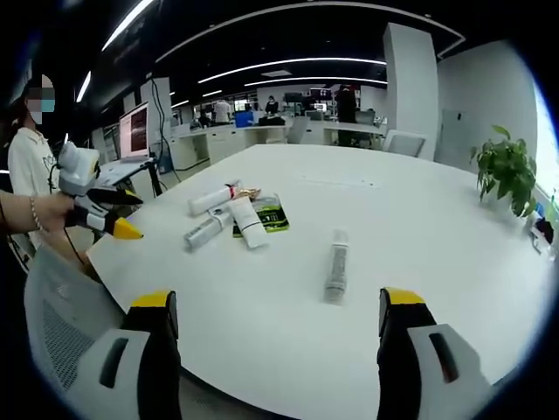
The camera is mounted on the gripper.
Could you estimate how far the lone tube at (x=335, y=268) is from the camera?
0.24 m.

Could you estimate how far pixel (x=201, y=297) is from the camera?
0.24 m.

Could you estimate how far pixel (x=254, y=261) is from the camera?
0.31 m.

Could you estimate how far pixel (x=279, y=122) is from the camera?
2.50 m.

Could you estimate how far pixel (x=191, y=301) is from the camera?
0.23 m.

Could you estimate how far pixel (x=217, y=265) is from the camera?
0.30 m.

